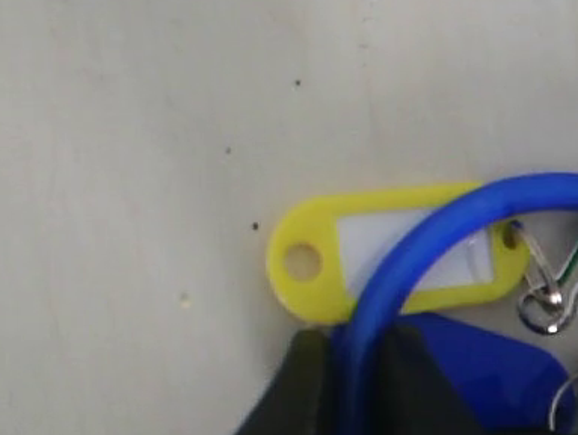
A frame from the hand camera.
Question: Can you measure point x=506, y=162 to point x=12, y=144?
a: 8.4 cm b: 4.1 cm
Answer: a

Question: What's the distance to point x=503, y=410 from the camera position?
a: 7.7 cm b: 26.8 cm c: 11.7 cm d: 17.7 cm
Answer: c

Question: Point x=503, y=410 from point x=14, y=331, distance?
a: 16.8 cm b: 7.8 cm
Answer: b

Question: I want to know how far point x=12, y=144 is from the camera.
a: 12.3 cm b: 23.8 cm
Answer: a

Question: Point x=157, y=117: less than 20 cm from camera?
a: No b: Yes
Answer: b

